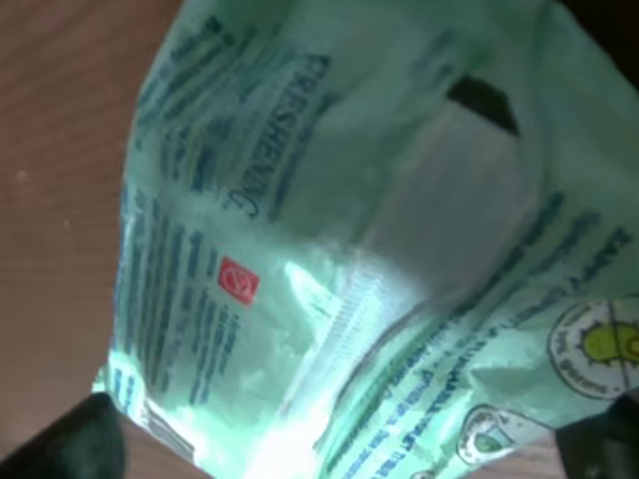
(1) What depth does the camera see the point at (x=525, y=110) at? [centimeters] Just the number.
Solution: 6.0
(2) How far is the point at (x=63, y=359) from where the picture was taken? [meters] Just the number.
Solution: 0.209
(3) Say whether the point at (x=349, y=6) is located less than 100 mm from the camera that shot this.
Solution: yes
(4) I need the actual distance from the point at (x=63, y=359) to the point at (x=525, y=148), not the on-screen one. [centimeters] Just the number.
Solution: 19.4
